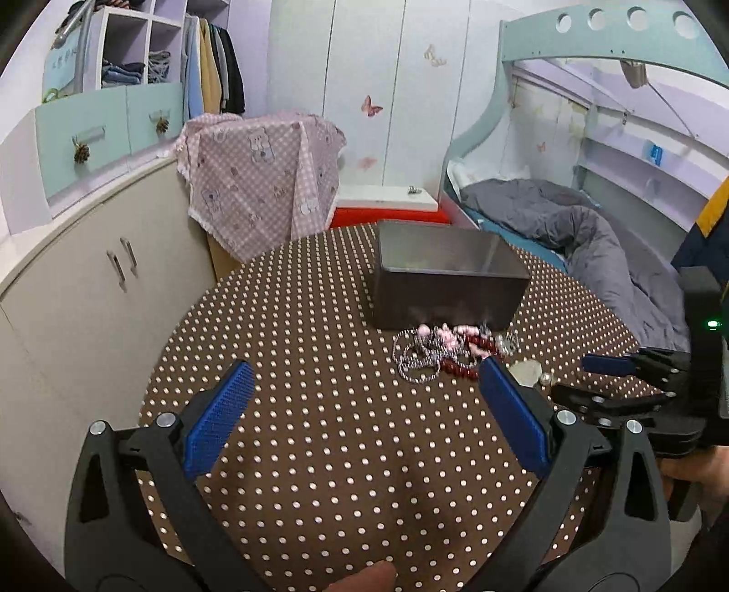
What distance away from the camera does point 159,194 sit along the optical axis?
68.2 centimetres

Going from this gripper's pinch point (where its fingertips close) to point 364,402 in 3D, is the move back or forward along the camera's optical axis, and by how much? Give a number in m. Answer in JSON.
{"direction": "forward", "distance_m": 0.062}

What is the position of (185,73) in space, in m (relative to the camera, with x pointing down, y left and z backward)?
(-0.852, 0.738, -0.720)

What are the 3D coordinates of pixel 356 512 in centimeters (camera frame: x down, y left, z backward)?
(13.6, 0.6, -12.5)

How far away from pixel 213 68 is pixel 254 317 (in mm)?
1246

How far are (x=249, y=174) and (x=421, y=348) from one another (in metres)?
0.908

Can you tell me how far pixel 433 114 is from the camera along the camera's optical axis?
56.58 inches

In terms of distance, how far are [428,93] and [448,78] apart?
0.552 ft

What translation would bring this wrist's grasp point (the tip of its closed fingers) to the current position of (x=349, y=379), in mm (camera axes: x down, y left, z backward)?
(41, 13, -80)

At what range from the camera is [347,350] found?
233 mm

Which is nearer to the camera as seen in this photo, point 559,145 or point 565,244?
point 565,244

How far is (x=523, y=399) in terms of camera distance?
0.247 ft

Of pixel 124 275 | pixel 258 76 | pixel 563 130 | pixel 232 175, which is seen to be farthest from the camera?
pixel 563 130

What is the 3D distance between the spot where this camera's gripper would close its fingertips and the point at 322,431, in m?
0.083

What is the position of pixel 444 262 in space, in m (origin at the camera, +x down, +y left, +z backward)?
(-0.017, -0.067, -0.232)

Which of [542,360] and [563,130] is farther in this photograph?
[563,130]

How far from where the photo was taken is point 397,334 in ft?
0.829

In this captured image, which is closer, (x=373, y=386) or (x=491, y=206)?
(x=373, y=386)

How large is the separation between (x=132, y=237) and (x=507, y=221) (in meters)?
1.458

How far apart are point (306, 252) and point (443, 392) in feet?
0.796

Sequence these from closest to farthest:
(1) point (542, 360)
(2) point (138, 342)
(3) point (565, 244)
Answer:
(1) point (542, 360)
(2) point (138, 342)
(3) point (565, 244)

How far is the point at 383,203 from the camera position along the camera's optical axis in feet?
4.796

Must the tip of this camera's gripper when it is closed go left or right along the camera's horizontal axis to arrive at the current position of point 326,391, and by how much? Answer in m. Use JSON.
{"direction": "left", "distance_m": 0.029}

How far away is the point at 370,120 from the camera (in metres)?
1.453

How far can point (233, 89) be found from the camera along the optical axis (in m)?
1.058

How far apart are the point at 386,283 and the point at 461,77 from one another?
1.718 metres

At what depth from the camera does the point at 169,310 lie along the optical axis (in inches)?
30.98
